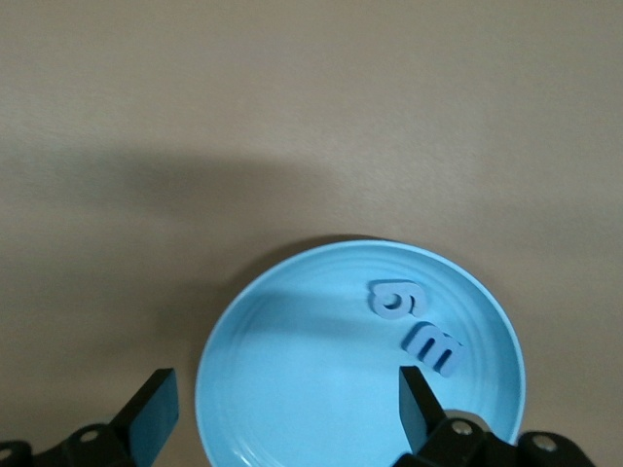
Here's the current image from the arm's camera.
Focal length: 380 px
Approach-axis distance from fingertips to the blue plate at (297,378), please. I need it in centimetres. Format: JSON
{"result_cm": 7.3}
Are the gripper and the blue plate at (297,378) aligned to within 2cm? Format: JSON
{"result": false}
